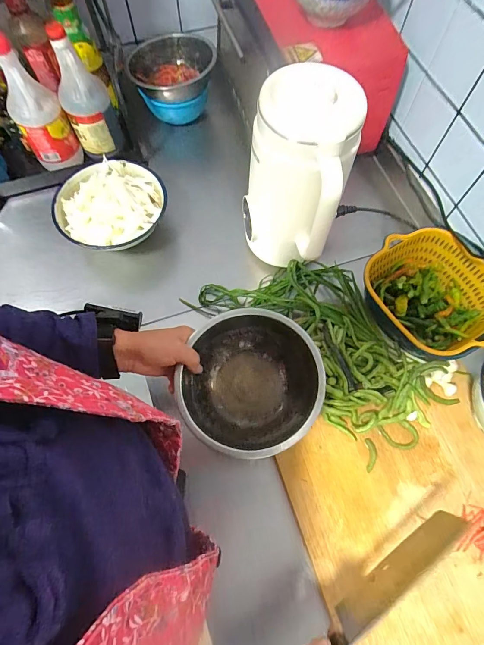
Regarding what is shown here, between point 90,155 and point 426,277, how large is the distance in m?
0.689

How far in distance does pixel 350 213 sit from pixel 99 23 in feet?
1.963

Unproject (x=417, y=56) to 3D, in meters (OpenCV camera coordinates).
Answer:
(0.299, -0.448, 0.612)

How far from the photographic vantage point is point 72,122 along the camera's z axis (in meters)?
0.687

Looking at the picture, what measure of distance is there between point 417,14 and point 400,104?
0.427 feet

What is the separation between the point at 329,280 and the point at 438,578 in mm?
484

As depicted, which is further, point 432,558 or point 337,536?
point 337,536

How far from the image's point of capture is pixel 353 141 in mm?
447

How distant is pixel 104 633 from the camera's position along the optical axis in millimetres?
158

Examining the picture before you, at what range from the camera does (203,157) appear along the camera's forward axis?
2.995 ft

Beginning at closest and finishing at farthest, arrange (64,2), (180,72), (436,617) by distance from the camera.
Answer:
(436,617), (64,2), (180,72)

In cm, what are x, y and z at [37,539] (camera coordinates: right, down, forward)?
(-9.8, 10.5, 15.9)

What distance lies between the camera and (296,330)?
448mm

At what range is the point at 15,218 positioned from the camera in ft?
2.390

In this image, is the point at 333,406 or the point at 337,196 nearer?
the point at 337,196

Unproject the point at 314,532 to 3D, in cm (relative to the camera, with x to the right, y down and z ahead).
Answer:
(10.2, 29.4, 45.7)

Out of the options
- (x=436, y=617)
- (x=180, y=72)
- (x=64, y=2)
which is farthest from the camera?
(x=180, y=72)

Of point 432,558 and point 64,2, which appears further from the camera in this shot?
point 64,2

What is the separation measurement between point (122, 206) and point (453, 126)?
0.574 metres

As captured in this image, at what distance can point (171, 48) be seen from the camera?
77.0cm

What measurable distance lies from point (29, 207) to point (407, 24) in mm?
798

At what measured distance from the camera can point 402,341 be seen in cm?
54.4

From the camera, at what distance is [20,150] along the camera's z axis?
80.6cm
